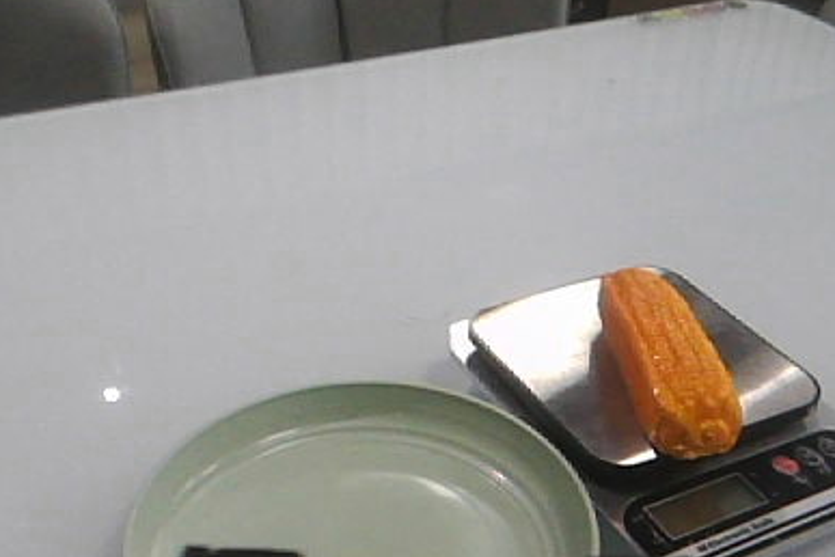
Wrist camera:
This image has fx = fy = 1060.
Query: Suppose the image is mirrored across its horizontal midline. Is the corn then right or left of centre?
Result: right
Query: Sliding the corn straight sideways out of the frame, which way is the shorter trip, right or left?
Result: right
